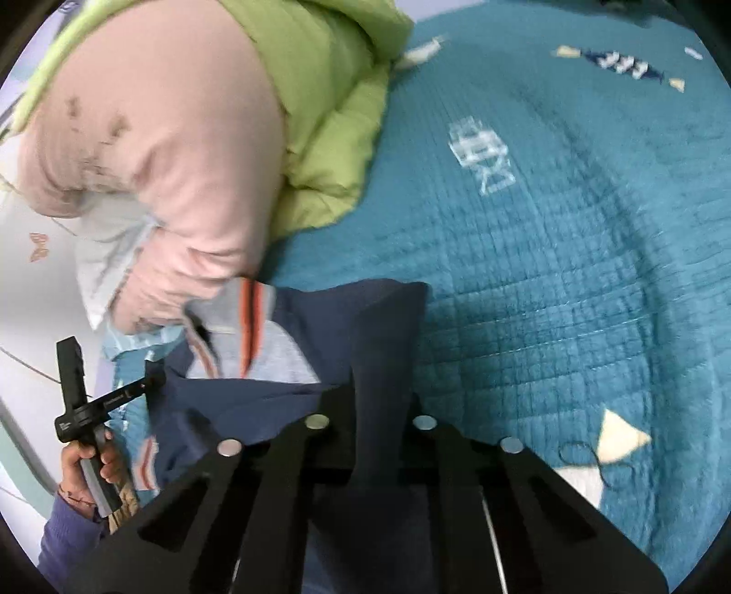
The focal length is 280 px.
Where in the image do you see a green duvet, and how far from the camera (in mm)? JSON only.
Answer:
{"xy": [329, 114], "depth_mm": 226}

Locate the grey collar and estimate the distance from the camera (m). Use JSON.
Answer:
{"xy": [256, 329], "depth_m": 0.220}

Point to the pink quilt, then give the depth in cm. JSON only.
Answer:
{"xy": [160, 160], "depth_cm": 15.1}

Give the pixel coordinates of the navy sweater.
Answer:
(388, 329)

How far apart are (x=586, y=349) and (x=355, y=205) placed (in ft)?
0.654

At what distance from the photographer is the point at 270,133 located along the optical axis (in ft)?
0.624

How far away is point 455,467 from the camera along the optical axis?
0.059m

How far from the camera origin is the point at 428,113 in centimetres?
23.1

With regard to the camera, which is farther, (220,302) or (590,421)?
(220,302)

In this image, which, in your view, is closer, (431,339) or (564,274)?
(564,274)

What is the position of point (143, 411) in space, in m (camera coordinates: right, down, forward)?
(-0.382, 0.196, 0.344)

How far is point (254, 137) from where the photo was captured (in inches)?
7.05

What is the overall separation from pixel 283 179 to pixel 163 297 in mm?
212

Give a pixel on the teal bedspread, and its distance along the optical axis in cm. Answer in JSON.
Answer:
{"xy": [570, 274], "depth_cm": 11.4}

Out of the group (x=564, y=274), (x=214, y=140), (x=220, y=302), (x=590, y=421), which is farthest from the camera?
(x=220, y=302)

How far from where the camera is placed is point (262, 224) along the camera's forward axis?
0.212m

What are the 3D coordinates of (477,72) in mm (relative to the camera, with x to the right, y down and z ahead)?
(125, -251, 218)

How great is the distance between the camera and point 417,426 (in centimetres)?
7.9

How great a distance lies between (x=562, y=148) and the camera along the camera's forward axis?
0.136 metres

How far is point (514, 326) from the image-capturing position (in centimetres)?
12.5

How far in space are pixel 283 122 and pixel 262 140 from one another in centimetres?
3.1

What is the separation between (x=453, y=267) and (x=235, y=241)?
162 millimetres
